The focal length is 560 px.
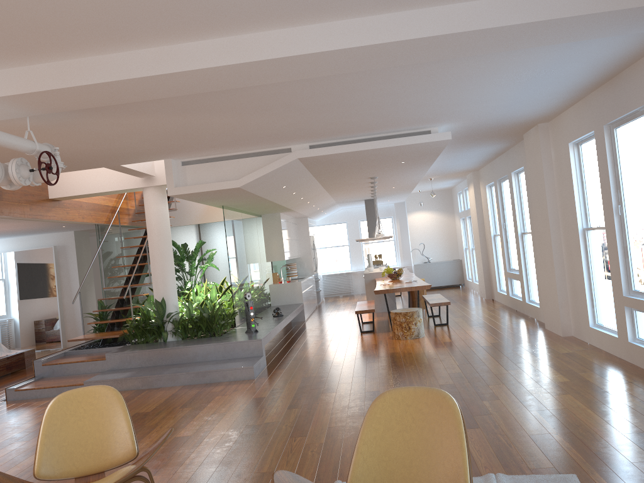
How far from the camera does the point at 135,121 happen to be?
4854mm

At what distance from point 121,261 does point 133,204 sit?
3.92 ft

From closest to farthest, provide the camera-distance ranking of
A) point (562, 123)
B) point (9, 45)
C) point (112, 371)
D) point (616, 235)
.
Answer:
point (9, 45) < point (616, 235) < point (562, 123) < point (112, 371)

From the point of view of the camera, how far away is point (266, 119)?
17.3 ft

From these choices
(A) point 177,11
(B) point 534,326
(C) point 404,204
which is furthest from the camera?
(C) point 404,204

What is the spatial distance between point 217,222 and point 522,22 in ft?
31.8

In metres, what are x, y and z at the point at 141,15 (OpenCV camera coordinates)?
(-0.98, -1.23, 3.03)

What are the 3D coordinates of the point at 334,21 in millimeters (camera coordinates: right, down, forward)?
(78, -1338, 3395)

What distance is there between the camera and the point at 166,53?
3.49m

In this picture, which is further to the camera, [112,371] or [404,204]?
[404,204]

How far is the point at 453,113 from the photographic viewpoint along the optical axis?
5912 millimetres

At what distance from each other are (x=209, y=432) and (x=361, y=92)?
313 centimetres

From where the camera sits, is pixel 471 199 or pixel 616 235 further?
pixel 471 199

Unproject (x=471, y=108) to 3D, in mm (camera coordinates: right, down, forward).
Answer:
(1544, -1375, 5765)

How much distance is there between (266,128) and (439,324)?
482 cm

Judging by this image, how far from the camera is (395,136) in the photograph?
665 centimetres

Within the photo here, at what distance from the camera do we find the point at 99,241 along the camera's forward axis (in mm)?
9630

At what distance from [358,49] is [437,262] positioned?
12318 mm

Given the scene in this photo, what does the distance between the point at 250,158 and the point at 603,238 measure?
407 cm

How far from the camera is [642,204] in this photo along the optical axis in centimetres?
502

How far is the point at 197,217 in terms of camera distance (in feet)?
40.1

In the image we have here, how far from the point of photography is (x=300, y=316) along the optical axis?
1144 cm

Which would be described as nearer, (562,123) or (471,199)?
(562,123)
